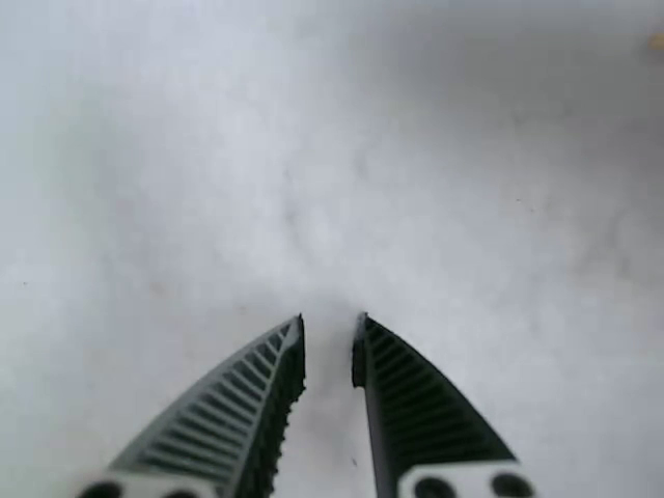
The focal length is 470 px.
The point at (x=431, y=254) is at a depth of 12.8 cm.
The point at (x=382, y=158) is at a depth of 13.2 cm.
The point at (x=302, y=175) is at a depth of 13.8 cm.
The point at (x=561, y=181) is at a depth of 12.0 cm.
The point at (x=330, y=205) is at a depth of 13.6 cm.
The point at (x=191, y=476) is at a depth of 7.9 cm.
